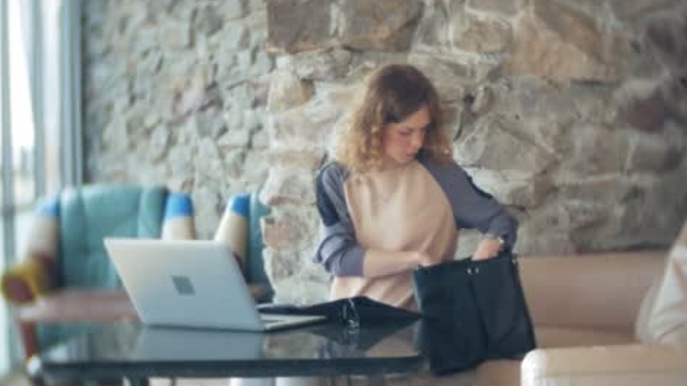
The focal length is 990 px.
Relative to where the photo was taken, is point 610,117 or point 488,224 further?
point 610,117

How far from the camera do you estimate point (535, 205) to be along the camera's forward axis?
3453mm

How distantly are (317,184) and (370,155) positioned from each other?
0.18 metres

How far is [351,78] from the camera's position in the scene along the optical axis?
11.3 feet

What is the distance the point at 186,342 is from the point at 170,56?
3700mm

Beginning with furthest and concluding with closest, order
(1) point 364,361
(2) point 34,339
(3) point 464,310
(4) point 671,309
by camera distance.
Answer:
(2) point 34,339 → (4) point 671,309 → (3) point 464,310 → (1) point 364,361

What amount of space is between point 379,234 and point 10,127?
114 inches

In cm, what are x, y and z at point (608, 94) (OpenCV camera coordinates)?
(95, -35, 351)

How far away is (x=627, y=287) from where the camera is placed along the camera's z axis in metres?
3.23

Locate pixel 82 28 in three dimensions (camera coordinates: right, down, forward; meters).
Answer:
(-1.51, -0.95, 5.79)

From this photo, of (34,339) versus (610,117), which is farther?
(34,339)

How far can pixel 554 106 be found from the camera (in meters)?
3.45

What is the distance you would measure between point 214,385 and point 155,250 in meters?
1.06

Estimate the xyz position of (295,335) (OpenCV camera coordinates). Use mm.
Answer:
(-104, 313, 2182)

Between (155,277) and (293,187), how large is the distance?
132 centimetres

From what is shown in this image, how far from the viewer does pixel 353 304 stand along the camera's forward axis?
2358 mm

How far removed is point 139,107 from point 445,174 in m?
3.20

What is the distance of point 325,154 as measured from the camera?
347 centimetres

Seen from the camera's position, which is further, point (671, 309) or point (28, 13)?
point (28, 13)

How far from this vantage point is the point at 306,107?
11.4ft

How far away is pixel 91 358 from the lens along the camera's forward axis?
1.97 metres

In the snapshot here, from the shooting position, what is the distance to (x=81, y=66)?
5.77m

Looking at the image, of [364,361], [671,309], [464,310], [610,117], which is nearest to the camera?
[364,361]
